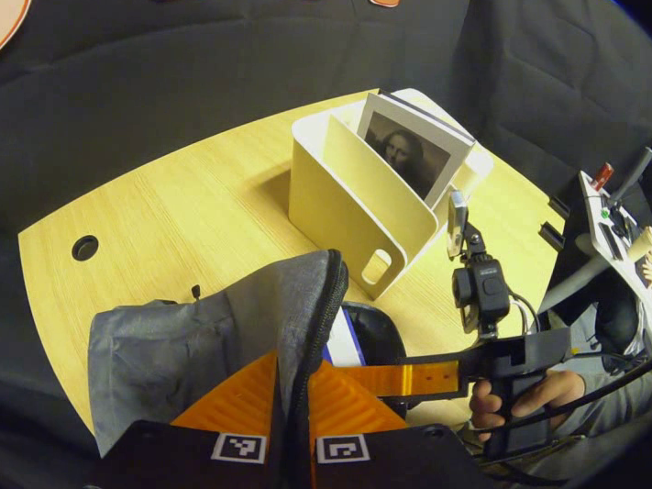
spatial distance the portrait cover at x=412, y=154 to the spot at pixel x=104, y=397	53.8 cm
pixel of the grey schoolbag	x=160, y=351
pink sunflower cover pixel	Pink sunflower cover not visible
